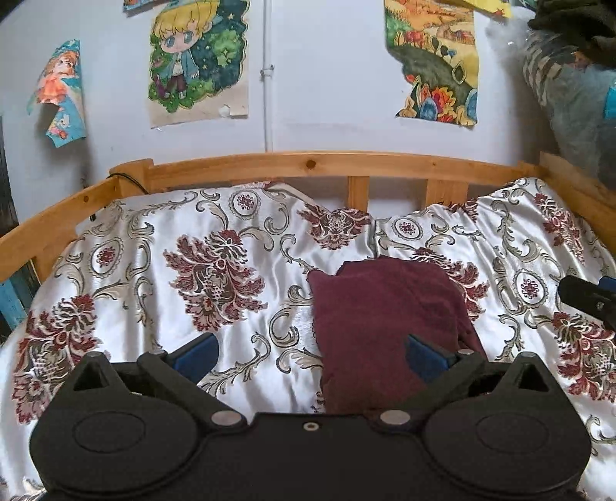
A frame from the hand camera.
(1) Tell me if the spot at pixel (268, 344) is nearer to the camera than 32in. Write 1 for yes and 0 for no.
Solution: 1
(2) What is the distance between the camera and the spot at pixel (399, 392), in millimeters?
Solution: 243mm
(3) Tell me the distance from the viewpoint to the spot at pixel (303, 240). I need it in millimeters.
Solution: 562mm
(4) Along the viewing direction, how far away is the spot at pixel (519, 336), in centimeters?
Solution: 34.8cm
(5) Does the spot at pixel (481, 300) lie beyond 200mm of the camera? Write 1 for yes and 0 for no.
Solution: 1
